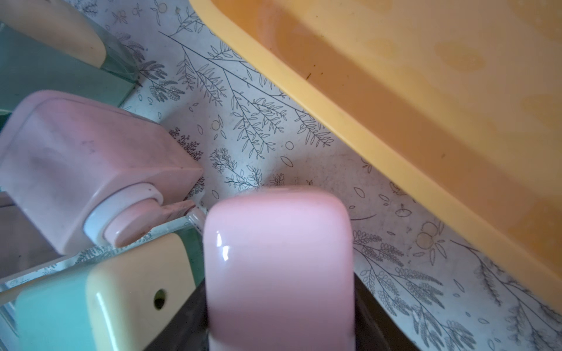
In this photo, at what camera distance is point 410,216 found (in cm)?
13.4

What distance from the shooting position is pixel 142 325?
9.2 centimetres

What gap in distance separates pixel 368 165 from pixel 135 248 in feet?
0.49

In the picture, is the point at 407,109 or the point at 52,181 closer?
the point at 52,181

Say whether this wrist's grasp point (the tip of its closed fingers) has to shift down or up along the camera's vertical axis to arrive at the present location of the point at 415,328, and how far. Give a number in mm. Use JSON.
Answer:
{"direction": "down", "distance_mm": 49}

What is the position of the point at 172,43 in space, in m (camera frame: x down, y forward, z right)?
(-0.102, 0.166, -0.089)

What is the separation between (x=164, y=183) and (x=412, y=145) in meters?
0.16

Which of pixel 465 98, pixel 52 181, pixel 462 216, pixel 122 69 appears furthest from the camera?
pixel 122 69

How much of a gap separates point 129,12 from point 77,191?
0.556 ft

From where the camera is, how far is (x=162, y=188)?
123 millimetres

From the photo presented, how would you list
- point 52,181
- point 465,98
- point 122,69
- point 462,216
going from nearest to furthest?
point 462,216 < point 52,181 < point 465,98 < point 122,69

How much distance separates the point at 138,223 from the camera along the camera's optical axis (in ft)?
0.33

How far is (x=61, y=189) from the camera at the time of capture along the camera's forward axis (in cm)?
8.9

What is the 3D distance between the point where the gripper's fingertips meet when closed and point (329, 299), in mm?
32

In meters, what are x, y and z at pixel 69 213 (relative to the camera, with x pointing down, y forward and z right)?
(0.018, 0.089, -0.094)

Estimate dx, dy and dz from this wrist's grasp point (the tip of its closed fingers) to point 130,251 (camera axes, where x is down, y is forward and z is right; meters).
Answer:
(-0.013, 0.005, -0.075)

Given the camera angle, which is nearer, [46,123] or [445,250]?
[46,123]

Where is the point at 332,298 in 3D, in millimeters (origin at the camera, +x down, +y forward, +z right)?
(42, 70, 19)

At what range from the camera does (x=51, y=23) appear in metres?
0.11

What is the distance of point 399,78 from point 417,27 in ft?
0.11

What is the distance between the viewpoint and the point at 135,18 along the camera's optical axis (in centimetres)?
17.3

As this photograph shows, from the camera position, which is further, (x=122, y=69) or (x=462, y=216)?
(x=122, y=69)

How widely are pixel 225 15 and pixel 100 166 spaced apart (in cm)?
8.3

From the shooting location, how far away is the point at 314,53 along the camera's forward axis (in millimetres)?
144

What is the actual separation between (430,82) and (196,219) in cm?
18.4

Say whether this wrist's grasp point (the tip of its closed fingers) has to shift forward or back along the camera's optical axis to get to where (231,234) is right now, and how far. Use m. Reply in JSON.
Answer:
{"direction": "back", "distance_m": 0.024}

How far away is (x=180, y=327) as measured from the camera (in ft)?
0.21
